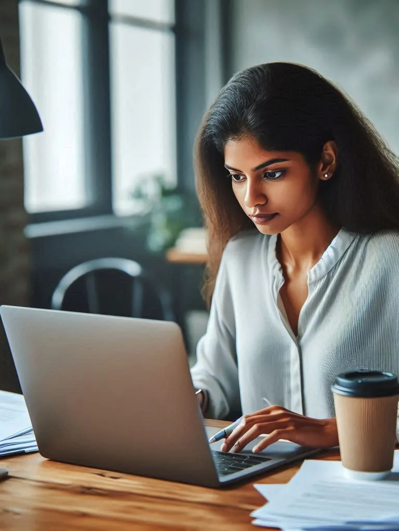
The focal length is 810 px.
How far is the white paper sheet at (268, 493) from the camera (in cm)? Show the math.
Edges: (253, 486), (285, 486)
True size ≈ 4.1 cm
Apparent size = 285 − 253 = 32 px
Depth = focal length × true size / apparent size = 810 × 4.1 / 32 = 103.8 cm
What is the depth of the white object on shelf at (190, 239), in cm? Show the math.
Edges: (174, 243), (207, 243)
True size ≈ 17.5 cm
Apparent size = 207 − 174 = 33 px
Depth = focal length × true size / apparent size = 810 × 17.5 / 33 = 429.5 cm
